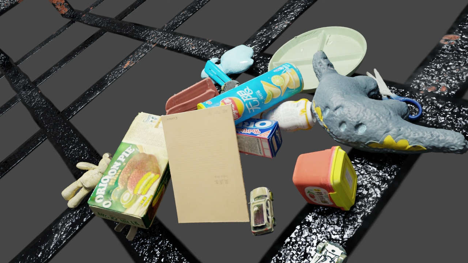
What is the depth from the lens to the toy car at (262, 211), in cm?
58.0
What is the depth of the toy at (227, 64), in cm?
92.0
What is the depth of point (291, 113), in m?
0.65
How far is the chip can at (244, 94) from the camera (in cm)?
67.1
